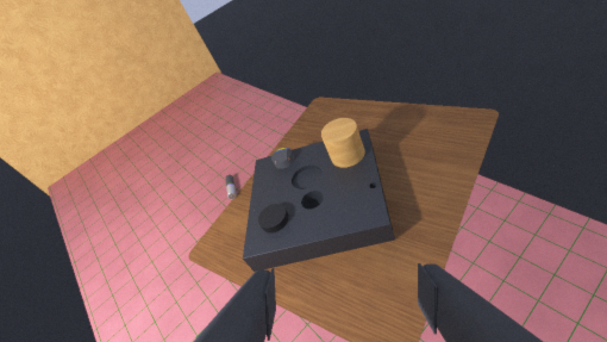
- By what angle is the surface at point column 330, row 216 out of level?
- 0°
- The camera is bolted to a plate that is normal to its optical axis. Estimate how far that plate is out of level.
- 49°
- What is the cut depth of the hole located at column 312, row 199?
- 2.0 cm
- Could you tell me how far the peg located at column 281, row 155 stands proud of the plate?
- 1.3 cm
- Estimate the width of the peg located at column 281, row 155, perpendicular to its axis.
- 3.4 cm
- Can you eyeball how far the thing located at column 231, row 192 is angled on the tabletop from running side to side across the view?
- 74°
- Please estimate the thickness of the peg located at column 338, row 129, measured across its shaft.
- 5.2 cm
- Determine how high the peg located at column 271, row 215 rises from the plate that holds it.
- 1.2 cm
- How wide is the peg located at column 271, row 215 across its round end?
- 4.0 cm
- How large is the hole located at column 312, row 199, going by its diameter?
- 3.2 cm
